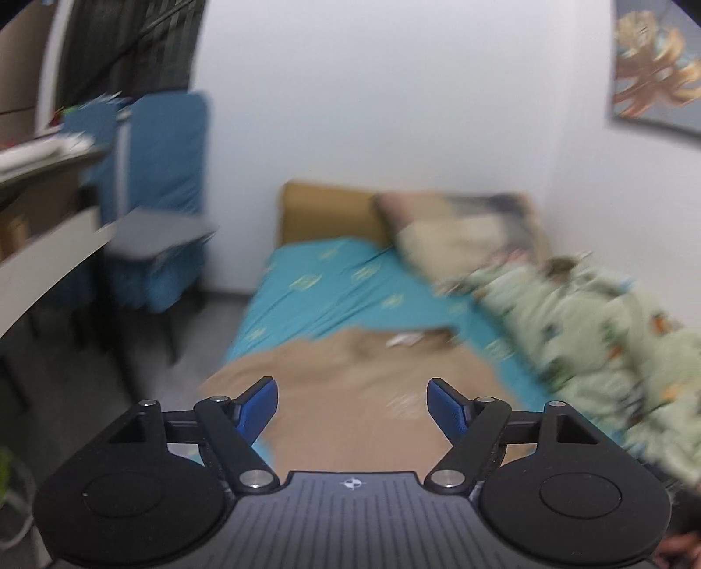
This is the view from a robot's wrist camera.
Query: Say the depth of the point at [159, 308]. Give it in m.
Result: 0.882 meters.
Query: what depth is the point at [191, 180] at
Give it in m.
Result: 1.075 meters.
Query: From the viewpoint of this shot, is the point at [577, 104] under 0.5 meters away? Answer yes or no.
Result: No.
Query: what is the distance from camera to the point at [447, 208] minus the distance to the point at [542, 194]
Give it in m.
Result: -0.166 meters.
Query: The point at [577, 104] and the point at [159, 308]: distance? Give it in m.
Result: 1.775 meters.
